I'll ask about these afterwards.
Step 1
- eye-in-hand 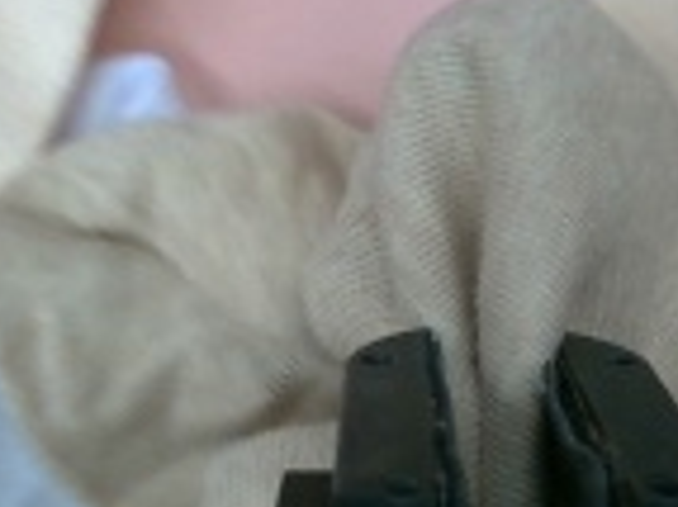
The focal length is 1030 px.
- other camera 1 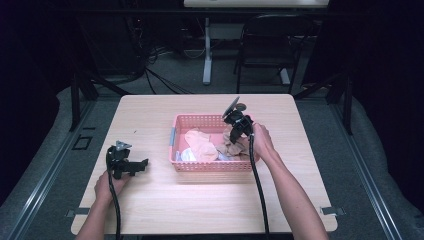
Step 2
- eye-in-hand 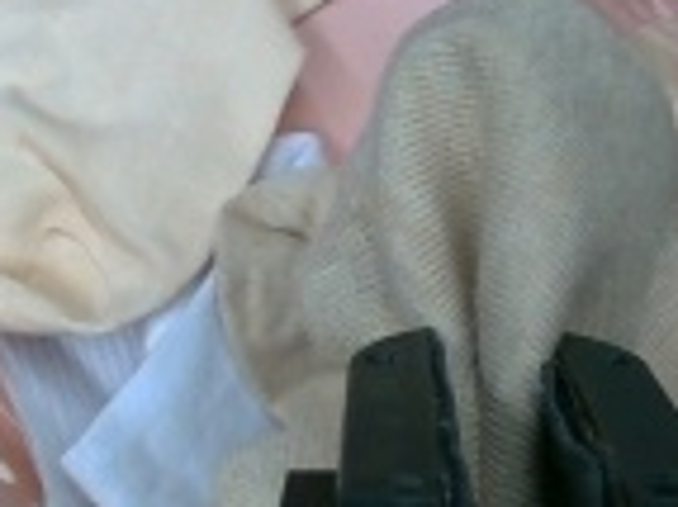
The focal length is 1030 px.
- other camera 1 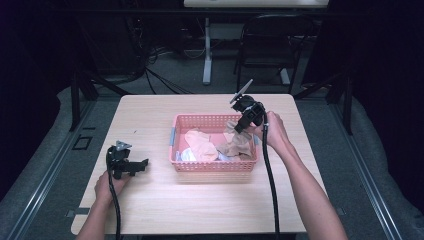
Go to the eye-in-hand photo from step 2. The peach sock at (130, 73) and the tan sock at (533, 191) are 14.8 centimetres apart.
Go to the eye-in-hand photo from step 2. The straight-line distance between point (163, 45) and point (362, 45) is 4.8 centimetres.
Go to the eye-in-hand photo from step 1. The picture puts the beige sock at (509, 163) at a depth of 11.1 centimetres.
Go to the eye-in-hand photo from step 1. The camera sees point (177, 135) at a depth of 13.7 centimetres.
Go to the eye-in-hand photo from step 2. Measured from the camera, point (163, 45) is 24.2 centimetres away.
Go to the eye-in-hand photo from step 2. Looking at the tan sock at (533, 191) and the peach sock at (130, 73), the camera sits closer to the tan sock.
